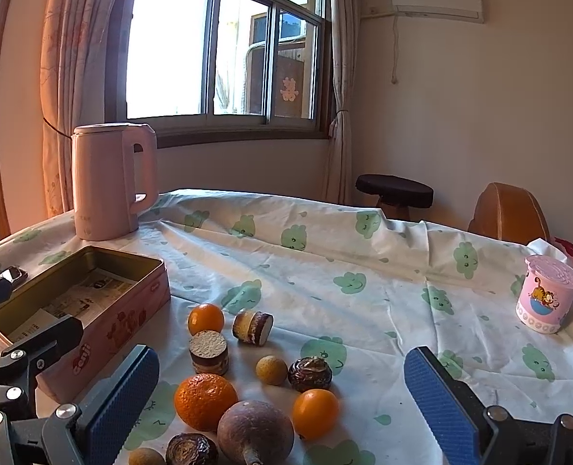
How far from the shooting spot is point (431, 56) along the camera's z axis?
6.410 feet

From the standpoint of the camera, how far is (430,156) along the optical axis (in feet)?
7.295

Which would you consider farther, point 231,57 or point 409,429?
point 231,57

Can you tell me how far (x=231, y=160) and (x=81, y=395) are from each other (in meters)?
1.602

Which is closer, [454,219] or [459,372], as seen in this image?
[459,372]

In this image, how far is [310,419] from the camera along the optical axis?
6.80 inches

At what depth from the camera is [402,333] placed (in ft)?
0.961

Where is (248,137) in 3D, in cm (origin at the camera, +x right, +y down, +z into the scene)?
(-22.5, -57.9, 172.0)

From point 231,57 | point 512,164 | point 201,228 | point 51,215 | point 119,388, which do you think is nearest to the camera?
point 119,388

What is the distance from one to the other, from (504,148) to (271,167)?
183.3 cm

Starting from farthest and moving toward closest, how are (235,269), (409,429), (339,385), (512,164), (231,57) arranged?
(512,164)
(231,57)
(235,269)
(339,385)
(409,429)

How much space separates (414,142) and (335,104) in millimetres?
736

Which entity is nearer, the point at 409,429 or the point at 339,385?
the point at 409,429

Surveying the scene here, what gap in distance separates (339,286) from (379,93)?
8.057ft

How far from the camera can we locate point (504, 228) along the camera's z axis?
102.2 cm

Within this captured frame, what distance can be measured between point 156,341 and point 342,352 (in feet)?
0.608

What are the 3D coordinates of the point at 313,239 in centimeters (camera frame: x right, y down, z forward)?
(4.4, 1.0, 47.7)

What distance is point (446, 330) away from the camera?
0.291 meters

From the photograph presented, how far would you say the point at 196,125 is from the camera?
4.828ft

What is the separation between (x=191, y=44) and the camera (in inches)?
52.24

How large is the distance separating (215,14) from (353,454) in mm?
1842

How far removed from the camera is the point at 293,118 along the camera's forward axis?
2103 mm

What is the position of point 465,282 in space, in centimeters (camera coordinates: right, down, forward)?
(27.6, 7.0, 39.3)
